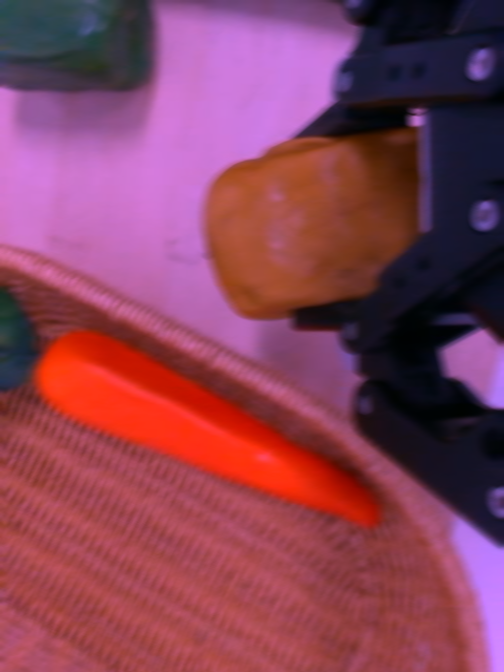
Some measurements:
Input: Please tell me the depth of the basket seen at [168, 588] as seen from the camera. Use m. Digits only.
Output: 0.342
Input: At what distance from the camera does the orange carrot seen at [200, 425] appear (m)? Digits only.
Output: 0.294
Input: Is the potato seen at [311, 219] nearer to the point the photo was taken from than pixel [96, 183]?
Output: yes
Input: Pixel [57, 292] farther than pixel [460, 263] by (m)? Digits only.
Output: 0.178
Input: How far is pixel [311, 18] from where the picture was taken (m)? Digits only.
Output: 0.293
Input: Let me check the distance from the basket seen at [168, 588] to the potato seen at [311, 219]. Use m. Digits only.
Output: 0.249
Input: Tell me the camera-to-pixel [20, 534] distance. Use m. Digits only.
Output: 0.360
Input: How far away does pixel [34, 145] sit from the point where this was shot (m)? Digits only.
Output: 0.333
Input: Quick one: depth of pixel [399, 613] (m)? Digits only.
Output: 0.301
